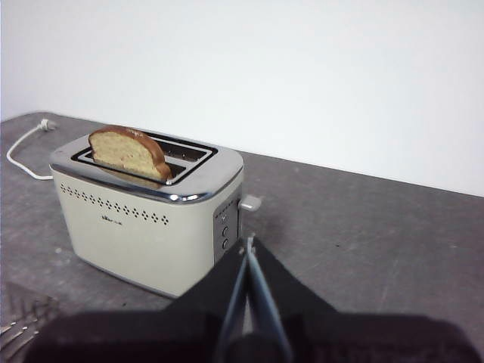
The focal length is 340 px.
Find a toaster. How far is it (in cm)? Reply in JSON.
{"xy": [155, 234], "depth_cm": 40.9}
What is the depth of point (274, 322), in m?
0.080
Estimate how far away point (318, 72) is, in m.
0.747
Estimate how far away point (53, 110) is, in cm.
108.2
